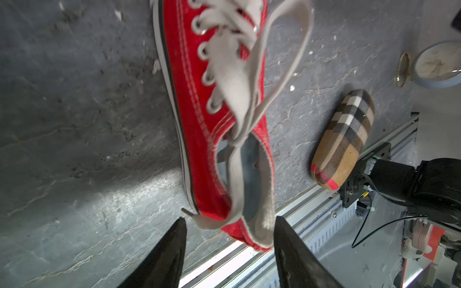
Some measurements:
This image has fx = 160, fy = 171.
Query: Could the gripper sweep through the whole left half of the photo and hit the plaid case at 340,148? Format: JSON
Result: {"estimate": "no"}
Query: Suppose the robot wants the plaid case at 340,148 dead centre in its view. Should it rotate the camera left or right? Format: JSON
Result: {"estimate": "right"}
